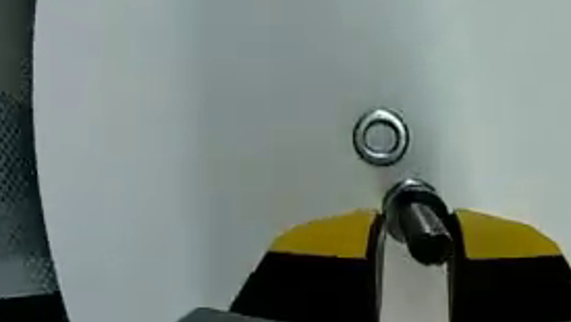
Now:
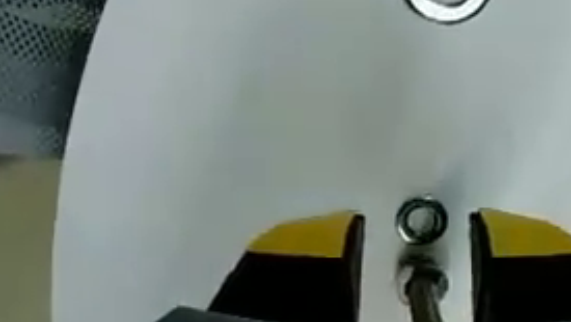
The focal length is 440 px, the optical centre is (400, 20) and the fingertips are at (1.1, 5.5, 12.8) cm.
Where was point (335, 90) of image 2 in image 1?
[242, 59]
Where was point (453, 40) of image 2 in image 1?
out of view
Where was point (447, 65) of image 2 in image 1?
out of view
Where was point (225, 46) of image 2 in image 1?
[140, 78]
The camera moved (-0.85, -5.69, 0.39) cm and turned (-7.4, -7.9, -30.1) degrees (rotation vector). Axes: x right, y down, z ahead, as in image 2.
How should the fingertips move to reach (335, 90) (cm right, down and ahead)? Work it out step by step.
Same point in image 1: (242, 59)
Lens distortion: small
Without the rotation = (242, 59) rotated by (7.4, 7.9, 30.1) degrees = (320, -62)
Parallax in y = -62 - 90 = -152 px
Pixels from centre = -62 - 20 = -82 px
Depth = (focal length * move down - pixels from centre * move ahead) / parallax = (440 * (-5.69) - (-82) * 0.39) / (-152) = (-2503.6 - (-31.98)) / (-152) = -2471.62 / (-152) = 16.3 cm
Right of the camera = (x - centre x) * depth / focal length = (335 - 400) * 16.3 / 440 = -2.4 cm
Down from the camera = (y - centre y) * depth / focal length = (90 - 20) * 16.3 / 440 = 2.6 cm
Offset = (right, down, depth) - fingertips = (-2.4, 2.6, 16.3) - (1.1, 5.5, 12.8) = (-3.5, -2.9, 3.5) cm
Would the fingertips close on that exact spot? no
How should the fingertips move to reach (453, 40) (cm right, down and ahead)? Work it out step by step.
Same point in image 1: out of view, so can't triangulate
Depth ≈ 16.1 cm
Right of the camera = (x - centre x) * depth / focal length = (453 - 400) * 16.1 / 440 = 1.9 cm
Down from the camera = (y - centre y) * depth / focal length = (40 - 20) * 16.1 / 440 = 0.7 cm
Offset = (right, down, depth) - fingertips = (1.9, 0.7, 16.1) - (1.1, 5.5, 12.8) = (0.8, -4.8, 3.3) cm
Would the fingertips close on that exact spot? no
